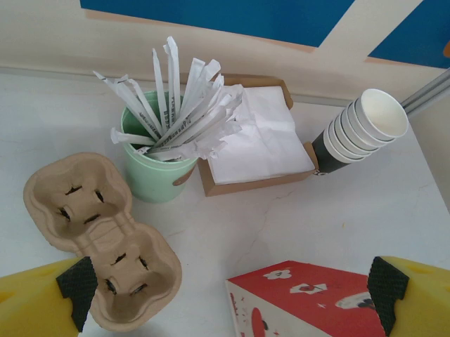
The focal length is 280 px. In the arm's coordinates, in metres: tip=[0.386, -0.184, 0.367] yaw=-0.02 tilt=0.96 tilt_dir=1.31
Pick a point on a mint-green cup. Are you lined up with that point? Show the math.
Mint-green cup: at (156, 179)
Where the gripper would land if lowered straight down: (155, 297)
Gap right in the picture ~ -0.016 m
Gap up in the picture ~ 0.136 m
Picture right, in the arm's axes = (cos(yaw), sin(yaw)) = (cos(-0.02), sin(-0.02)) = (1.000, -0.020)
Picture up, in the arm's axes = (-sin(yaw), cos(yaw)) = (0.020, 1.000)
Move = gap right * picture right + gap up * picture up = -0.016 * (1.000, -0.020) + 0.136 * (0.020, 1.000) = (-0.013, 0.136) m
New position = tip + move = (0.386, -0.184) + (-0.013, 0.136) = (0.373, -0.048) m
Length of the move = sqrt((-0.013)**2 + 0.136**2) = 0.137 m
Lined up (within 0.02 m)? 0.137 >= 0.02, so no
